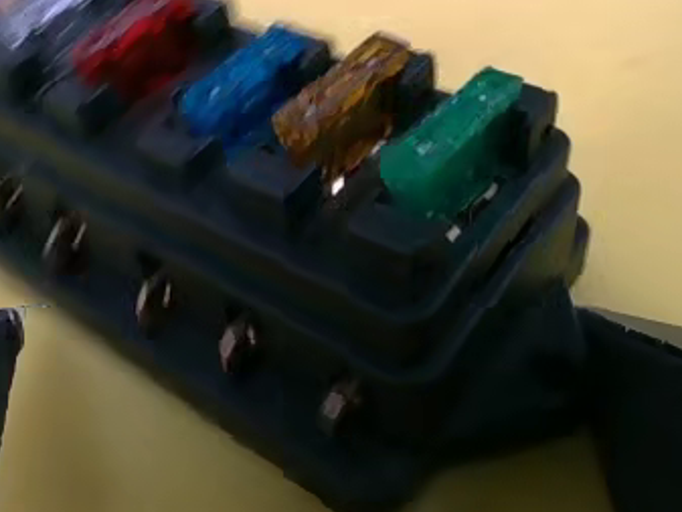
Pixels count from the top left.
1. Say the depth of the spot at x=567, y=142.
Around 101 millimeters.
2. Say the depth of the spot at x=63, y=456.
Around 108 millimeters.
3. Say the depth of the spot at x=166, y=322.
Around 106 millimeters.
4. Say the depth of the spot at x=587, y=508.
Around 102 millimeters.
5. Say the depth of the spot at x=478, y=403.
Around 95 millimeters.
